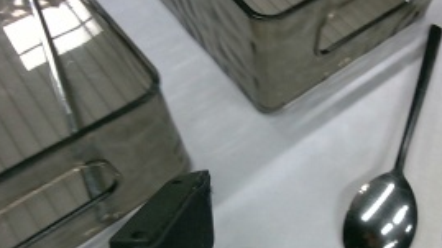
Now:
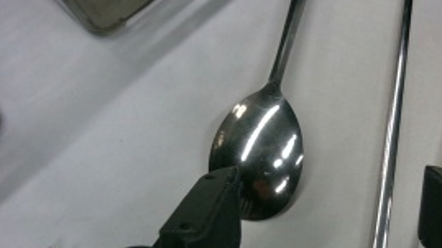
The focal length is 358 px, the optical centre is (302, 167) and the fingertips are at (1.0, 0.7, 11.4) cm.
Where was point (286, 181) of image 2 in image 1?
[396, 242]
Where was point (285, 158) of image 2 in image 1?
[396, 224]
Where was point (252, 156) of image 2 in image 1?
[373, 219]
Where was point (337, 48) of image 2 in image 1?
[440, 144]
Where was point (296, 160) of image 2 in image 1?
[406, 227]
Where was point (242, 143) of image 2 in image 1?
[365, 208]
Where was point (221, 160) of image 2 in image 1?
[349, 219]
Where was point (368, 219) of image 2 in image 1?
out of view
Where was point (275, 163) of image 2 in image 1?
[386, 226]
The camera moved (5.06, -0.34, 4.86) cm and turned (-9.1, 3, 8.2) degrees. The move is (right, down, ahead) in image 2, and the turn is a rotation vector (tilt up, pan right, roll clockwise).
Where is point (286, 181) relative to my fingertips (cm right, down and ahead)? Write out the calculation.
Same point in image 1: (396, 242)
Lens distortion: small
With the camera's turn undone = (396, 242) rotated by (9.1, -3, -8.2) degrees = (380, 171)
Disparity in x = 380 - 286 = 94 px
Pixels from centre = 380 - 302 = 78 px
Depth = (focal length * move right - pixels from centre * move ahead) / disparity = (358 * 5.06 - 78 * 4.86) / 94 = (1811.48 - 379.08) / 94 = 1432.4 / 94 = 15.2 cm
Right of the camera = (x - centre x) * depth / focal length = (286 - 302) * 15.2 / 358 = -0.7 cm
Down from the camera = (y - centre y) * depth / focal length = (181 - 167) * 15.2 / 358 = 0.6 cm
From the fingertips = (right, down, depth) - fingertips = (-0.7, 0.6, 15.2) - (1.0, 0.7, 11.4) = (-1.7, -0.1, 3.8) cm
Is that point where the fingertips would close? no
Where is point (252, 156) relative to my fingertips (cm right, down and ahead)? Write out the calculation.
Same point in image 1: (373, 219)
Lens distortion: small
With the camera's turn undone = (373, 219) rotated by (9.1, -3, -8.2) degrees = (356, 153)
Disparity in x = 356 - 252 = 104 px
Pixels from centre = 356 - 302 = 54 px
Depth = (focal length * move right - pixels from centre * move ahead) / disparity = (358 * 5.06 - 54 * 4.86) / 104 = (1811.48 - 262.44) / 104 = 1549.04 / 104 = 14.9 cm
Right of the camera = (x - centre x) * depth / focal length = (252 - 302) * 14.9 / 358 = -2.1 cm
Down from the camera = (y - centre y) * depth / focal length = (156 - 167) * 14.9 / 358 = -0.5 cm
From the fingertips = (right, down, depth) - fingertips = (-2.1, -0.5, 14.9) - (1.0, 0.7, 11.4) = (-3.1, -1.2, 3.5) cm
Is that point where the fingertips would close? no
